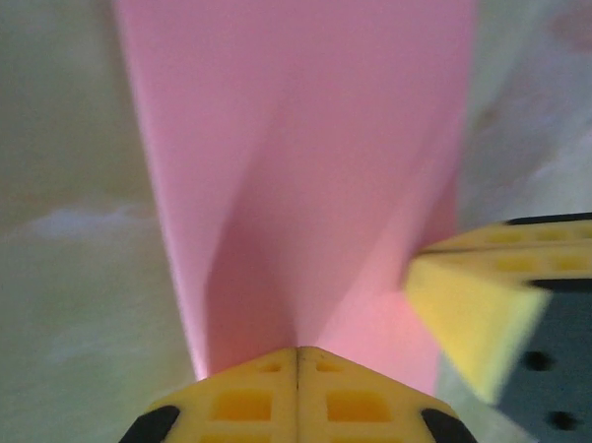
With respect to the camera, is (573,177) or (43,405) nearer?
(43,405)

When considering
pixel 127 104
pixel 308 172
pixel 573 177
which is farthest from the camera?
pixel 573 177

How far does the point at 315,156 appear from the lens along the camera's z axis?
3.45 inches

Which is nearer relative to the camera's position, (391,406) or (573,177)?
(391,406)

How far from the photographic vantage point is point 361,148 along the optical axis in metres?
0.10

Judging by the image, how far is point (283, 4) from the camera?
72mm

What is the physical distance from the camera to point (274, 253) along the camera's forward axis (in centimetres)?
8.8

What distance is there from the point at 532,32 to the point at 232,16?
11.6cm

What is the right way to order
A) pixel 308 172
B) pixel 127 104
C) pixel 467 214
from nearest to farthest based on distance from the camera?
pixel 127 104 < pixel 308 172 < pixel 467 214

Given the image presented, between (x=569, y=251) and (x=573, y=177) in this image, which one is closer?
(x=569, y=251)

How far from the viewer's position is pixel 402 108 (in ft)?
0.33

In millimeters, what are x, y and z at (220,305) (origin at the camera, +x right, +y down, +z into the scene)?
(-16, 18, 83)

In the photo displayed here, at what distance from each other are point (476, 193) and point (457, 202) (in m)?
0.01

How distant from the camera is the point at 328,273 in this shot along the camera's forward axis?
0.334 ft

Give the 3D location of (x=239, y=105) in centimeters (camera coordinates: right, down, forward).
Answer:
(-1.1, -2.2, 7.3)

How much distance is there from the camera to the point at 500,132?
0.14 meters

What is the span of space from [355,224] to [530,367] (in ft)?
0.18

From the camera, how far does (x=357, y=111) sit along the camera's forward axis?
0.09 m

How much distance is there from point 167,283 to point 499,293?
2.97 inches

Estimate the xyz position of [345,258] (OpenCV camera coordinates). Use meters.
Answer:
(0.013, 0.010, 0.104)

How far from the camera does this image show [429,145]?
11.3 cm

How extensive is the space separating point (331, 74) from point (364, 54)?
1.1cm

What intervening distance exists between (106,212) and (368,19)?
68 millimetres
